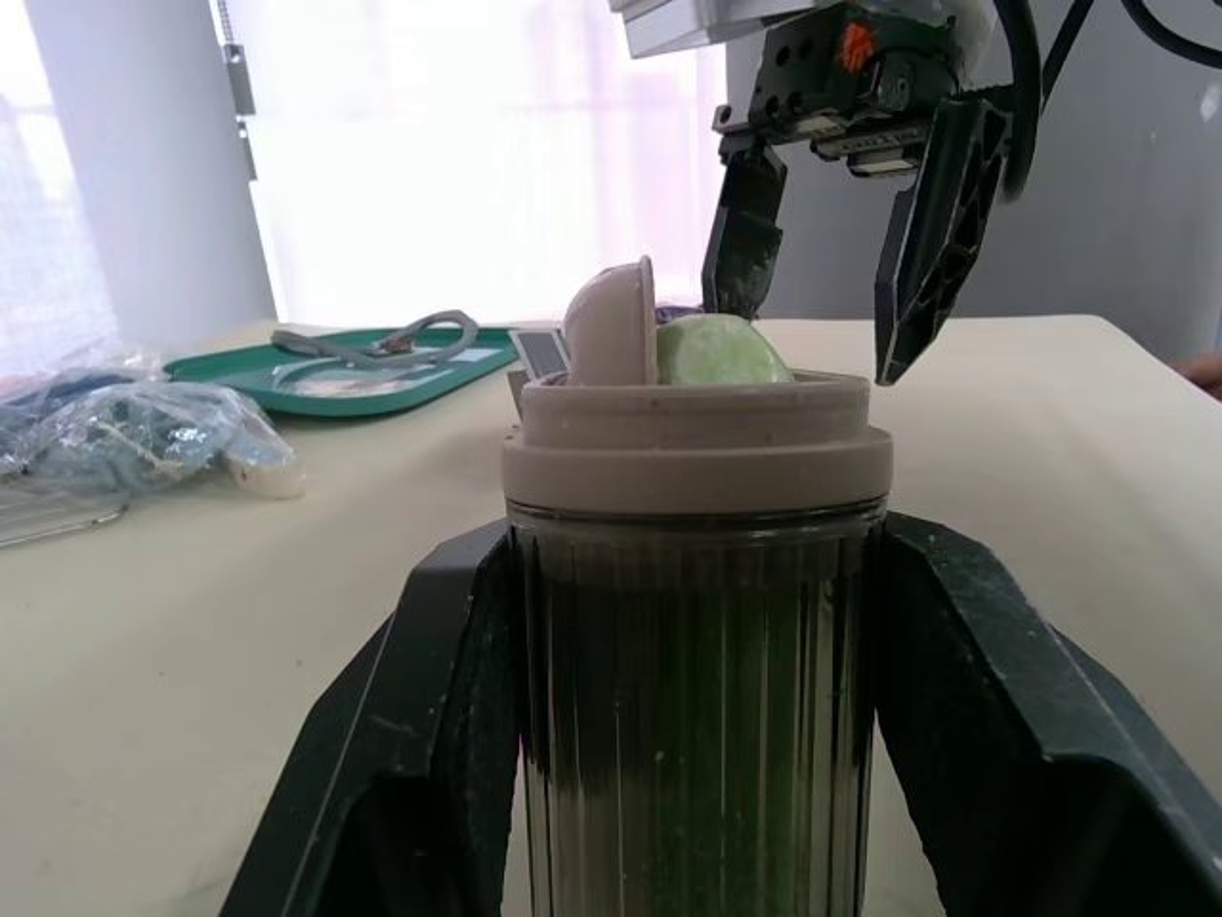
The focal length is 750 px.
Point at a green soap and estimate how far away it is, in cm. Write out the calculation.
Pixel: (701, 348)
Edge pixels: (657, 350), (772, 347)
Apparent span = √((772 − 657)² + (350 − 347)²) = 115 px
Physical span ≈ 1.4 cm
Depth = focal length × physical span / apparent span = 750 × 1.4 / 115 = 9.1 cm
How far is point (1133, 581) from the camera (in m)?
0.21
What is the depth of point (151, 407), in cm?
35.9
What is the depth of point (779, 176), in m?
0.26
